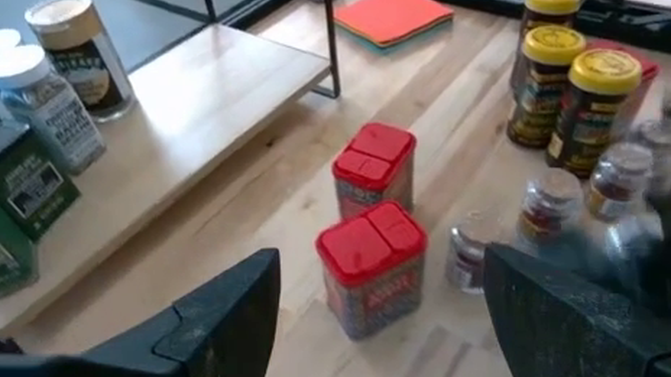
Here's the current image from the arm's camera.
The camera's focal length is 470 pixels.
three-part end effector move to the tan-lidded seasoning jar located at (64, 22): left by 24.7 cm, up by 5.3 cm and forward by 33.4 cm
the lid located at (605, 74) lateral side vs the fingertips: right
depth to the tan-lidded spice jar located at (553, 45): 38.7 cm
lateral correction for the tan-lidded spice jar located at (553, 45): right by 17.2 cm
